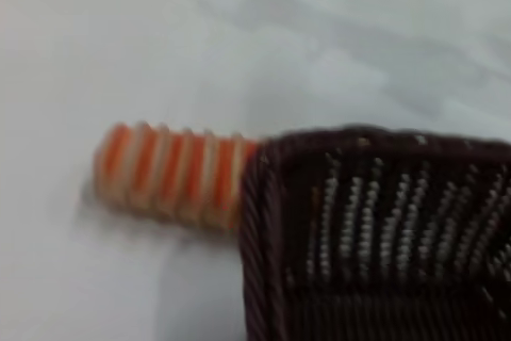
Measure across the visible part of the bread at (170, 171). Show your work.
True size ≈ 5.7 cm
Edges: (161, 220), (179, 131)
Apparent size = √((179 − 161)² + (220 − 131)²) = 91 px
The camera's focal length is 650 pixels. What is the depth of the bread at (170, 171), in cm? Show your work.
Distance = focal length × true size ÷ apparent size = 650 × 5.7 ÷ 91 = 40.7 cm
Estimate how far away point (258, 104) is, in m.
0.480
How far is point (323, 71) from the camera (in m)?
0.511
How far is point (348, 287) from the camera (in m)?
0.379
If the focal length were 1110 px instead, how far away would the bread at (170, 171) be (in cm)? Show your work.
Distance = focal length × true size ÷ apparent size = 1110 × 5.7 ÷ 91 = 69.5 cm
